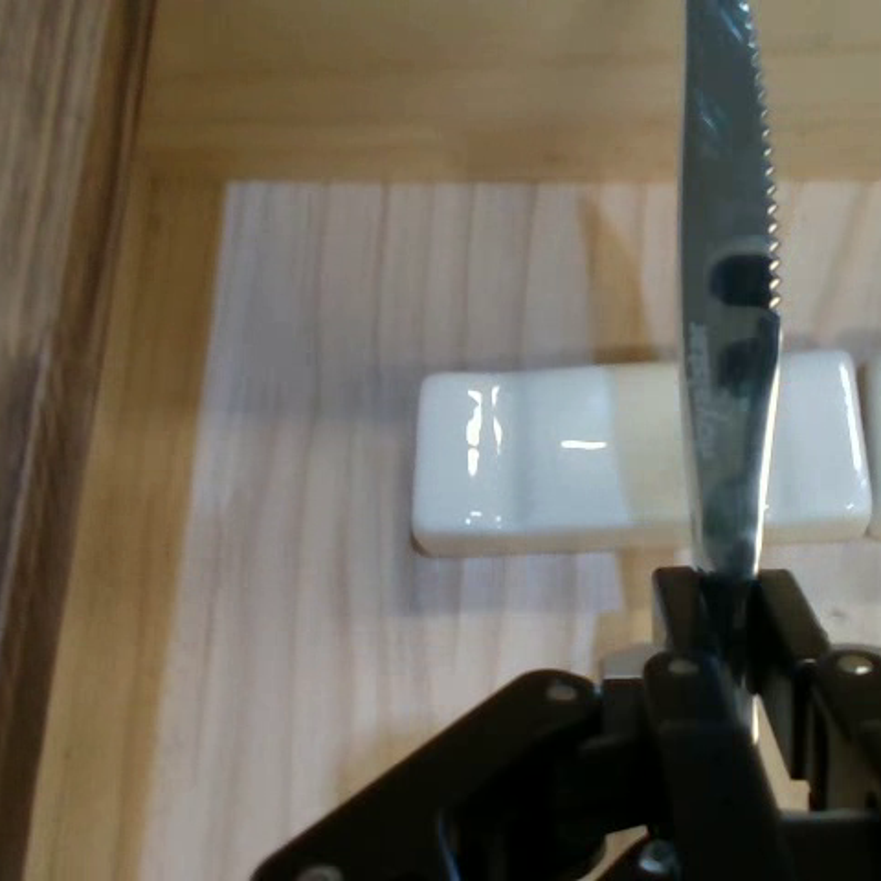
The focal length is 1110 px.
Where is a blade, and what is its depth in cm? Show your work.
Pixel: (729, 224)
Opposite edges: (683, 290), (775, 289)
Size in the image = sqrt((775 - 683)^2 + (290 - 289)^2) = 92 px
Physical size ≈ 1.3 cm
Depth = focal length * physical size / size in the image = 1110 * 1.3 / 92 = 15.7 cm
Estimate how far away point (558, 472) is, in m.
0.259
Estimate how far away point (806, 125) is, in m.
0.263
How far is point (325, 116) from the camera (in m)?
0.271
